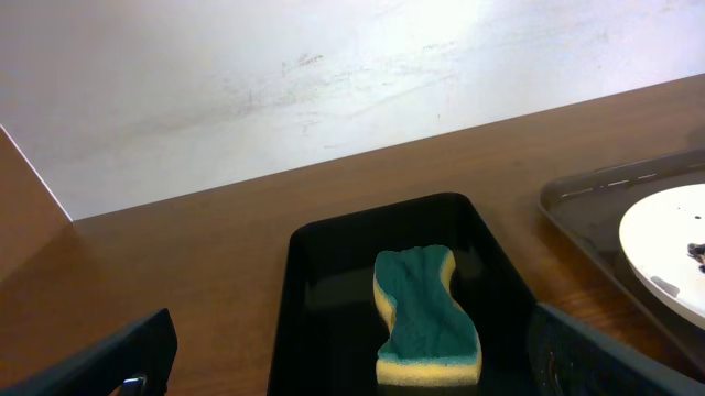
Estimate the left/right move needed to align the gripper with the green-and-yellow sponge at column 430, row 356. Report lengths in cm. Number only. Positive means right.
5.0
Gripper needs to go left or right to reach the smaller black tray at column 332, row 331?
left
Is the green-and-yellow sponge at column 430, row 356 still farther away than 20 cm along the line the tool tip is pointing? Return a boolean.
false
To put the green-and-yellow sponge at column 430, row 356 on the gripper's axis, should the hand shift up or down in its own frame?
down
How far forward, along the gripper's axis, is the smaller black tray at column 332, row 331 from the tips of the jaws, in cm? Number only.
15.6
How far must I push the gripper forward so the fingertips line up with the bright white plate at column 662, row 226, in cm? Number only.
20.1
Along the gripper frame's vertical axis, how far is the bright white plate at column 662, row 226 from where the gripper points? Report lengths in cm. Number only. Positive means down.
8.7
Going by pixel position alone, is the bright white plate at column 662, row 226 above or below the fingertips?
above
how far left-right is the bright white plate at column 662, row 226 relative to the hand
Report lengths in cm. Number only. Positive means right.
27.4
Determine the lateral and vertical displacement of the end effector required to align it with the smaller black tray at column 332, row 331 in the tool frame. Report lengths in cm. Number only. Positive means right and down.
[-1.8, 16.7]
